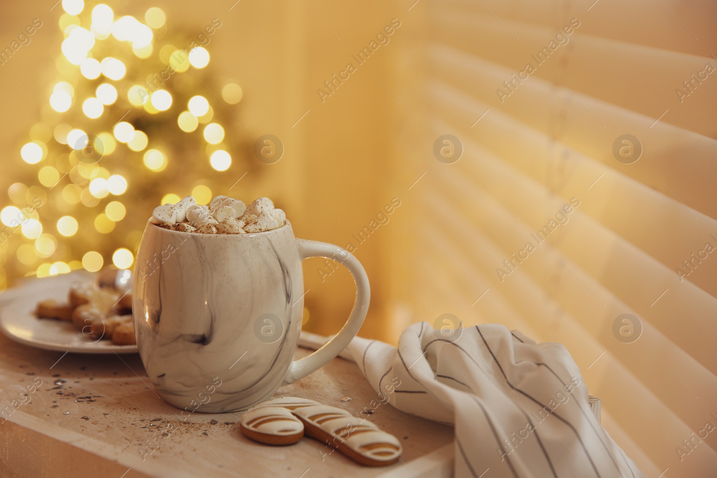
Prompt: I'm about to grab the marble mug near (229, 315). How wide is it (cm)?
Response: Approximately 9.5 cm.

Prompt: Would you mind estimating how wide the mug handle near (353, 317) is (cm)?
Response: Looks like 5.1 cm.

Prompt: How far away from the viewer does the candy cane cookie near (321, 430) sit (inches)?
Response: 15.3 in or so.

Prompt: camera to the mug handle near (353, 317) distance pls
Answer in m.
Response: 0.443 m from the camera.

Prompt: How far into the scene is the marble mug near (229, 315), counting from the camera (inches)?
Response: Close to 15.9 in.

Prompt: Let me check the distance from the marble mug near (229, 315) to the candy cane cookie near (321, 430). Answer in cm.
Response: That's roughly 7.7 cm.

